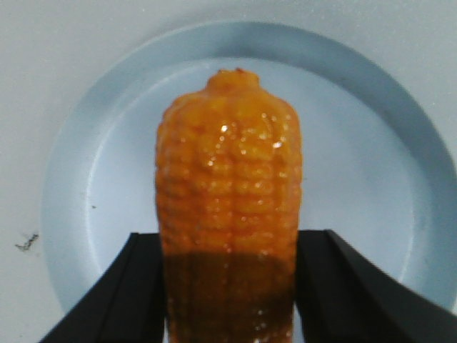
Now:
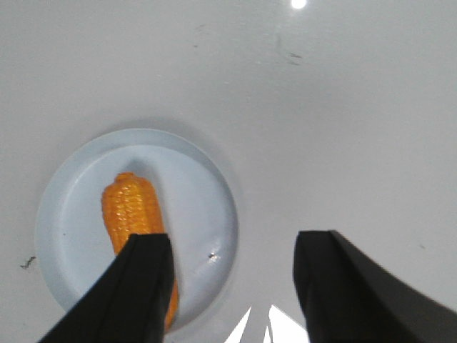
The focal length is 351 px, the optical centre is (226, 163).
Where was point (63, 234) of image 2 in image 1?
[92, 206]
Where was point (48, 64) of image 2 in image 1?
out of view
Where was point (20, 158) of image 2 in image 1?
[17, 56]
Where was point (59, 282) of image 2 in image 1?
[82, 286]
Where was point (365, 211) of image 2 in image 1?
out of view
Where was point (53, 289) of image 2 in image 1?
[72, 298]
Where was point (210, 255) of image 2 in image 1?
hidden
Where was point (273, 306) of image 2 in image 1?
out of view
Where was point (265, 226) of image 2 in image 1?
out of view
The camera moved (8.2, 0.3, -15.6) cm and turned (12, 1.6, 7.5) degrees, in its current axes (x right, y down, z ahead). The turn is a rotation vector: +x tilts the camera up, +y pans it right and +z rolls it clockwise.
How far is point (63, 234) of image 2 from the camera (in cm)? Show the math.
Same point in image 1: (92, 206)
Lens distortion: small
With the camera's turn undone = (92, 206) rotated by (-12, -1.6, -7.5) degrees = (85, 304)
Parallax in y = 304 - 234 = 70 px
Pixels from centre = 304 - 163 = 141 px
Depth = (focal length × move down - pixels from centre × move ahead) / parallax = (351 × 0.3 - 141 × (-15.6)) / 70 = (105.3 - (-2199.6)) / 70 = 2304.9 / 70 = 32.9 cm
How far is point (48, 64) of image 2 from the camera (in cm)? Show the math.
Same point in image 1: out of view, so can't triangulate
Depth ≈ 33.9 cm
